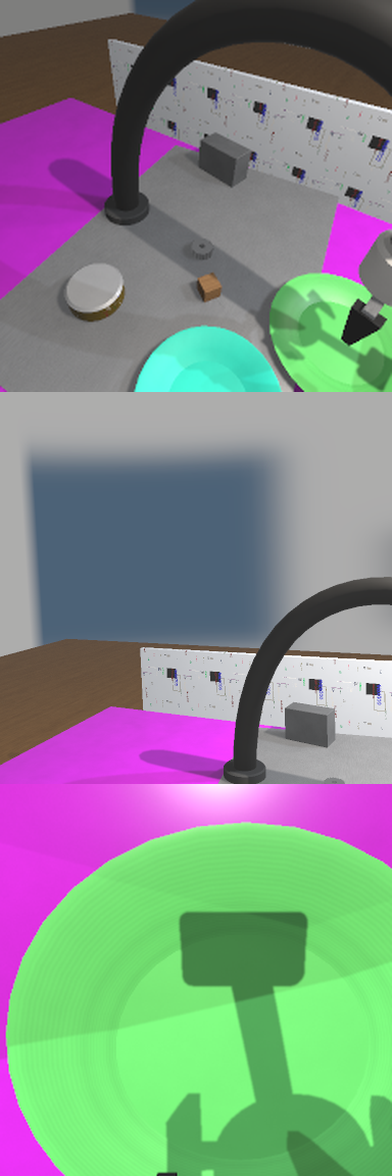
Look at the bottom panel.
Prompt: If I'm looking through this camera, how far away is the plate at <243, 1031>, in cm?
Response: 20.4 centimeters

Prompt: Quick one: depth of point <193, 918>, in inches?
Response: 7.3 inches

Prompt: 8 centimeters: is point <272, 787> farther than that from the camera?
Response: yes

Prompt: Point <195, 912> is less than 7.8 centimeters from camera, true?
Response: no

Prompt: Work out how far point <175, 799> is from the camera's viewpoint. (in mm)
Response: 180 millimeters

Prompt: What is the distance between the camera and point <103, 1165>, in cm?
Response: 22.2 centimeters

